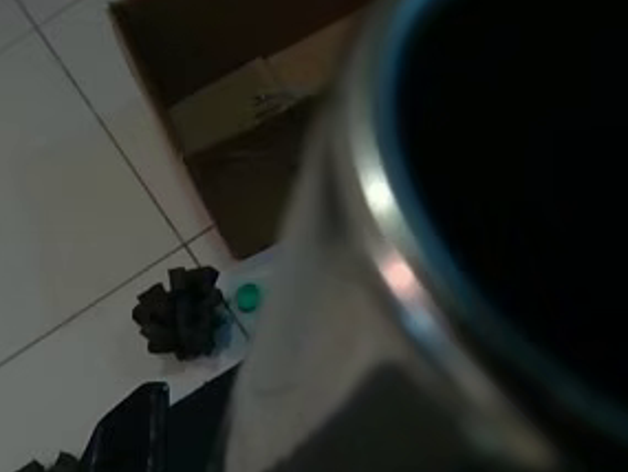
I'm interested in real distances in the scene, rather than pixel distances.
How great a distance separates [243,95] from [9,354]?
0.43m

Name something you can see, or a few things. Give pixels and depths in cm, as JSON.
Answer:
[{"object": "metal tube", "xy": [386, 415], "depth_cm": 4.7}]

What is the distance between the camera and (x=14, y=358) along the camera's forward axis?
98.7 centimetres

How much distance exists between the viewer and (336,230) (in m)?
0.05

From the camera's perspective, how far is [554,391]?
0.04m

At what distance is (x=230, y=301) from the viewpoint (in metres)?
0.96

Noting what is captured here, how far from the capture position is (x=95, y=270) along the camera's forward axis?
1034 mm

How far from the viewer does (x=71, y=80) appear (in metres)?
1.26

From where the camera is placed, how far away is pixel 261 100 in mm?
1106

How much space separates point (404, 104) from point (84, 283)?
3.342 feet

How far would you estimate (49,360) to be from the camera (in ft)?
3.19

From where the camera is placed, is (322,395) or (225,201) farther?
(225,201)

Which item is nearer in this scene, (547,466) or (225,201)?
(547,466)

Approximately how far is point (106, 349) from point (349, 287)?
0.95 metres

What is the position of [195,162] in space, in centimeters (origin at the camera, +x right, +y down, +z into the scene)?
(-11.4, -7.0, 85.6)

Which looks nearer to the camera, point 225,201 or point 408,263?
point 408,263

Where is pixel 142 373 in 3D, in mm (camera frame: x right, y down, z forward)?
(-183, 148, 933)
